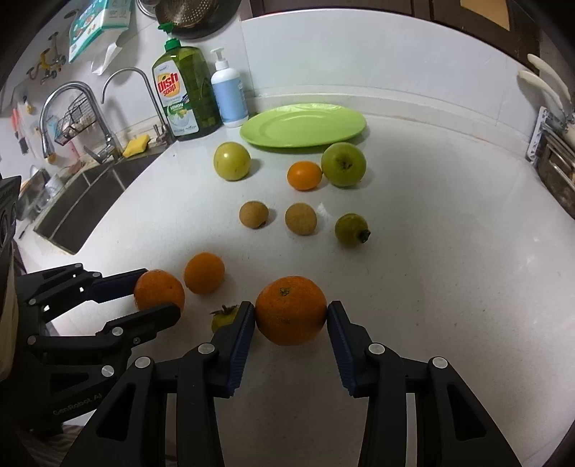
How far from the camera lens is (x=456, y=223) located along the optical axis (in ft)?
0.63

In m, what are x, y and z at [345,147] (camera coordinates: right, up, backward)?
(0.058, 0.105, -0.213)

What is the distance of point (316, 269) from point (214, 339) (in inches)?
4.35

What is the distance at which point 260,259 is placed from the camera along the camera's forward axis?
0.636 feet

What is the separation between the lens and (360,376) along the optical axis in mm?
67

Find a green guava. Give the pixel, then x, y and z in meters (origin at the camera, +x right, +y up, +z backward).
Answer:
[350,230], at (0.049, 0.014, -0.175)

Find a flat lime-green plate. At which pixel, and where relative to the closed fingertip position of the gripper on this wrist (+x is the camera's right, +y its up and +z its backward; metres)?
(306, 125), offset (0.027, 0.258, -0.232)

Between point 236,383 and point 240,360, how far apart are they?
0.47 inches

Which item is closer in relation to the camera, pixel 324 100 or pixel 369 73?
pixel 369 73

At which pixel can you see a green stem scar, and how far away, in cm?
(285, 292), 11.7 cm

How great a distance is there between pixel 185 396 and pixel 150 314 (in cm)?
8.1

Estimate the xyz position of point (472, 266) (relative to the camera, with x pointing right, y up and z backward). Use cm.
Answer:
(17.3, -1.8, -15.8)

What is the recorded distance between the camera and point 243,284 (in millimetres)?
179

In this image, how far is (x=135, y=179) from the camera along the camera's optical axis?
0.38m

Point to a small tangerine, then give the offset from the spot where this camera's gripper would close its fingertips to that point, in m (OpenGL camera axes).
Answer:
(304, 175), offset (0.013, 0.113, -0.098)

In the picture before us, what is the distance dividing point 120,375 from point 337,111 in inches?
19.03

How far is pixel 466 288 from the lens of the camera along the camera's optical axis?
0.480 feet

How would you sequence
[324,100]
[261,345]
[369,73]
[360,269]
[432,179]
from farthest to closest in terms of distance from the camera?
1. [324,100]
2. [369,73]
3. [432,179]
4. [360,269]
5. [261,345]

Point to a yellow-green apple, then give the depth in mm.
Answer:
[231, 161], 250 mm

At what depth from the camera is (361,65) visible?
0.32 meters

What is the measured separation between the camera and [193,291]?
16.5 cm

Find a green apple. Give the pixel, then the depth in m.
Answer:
(343, 163), 0.214 m

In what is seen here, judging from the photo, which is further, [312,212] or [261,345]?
[312,212]
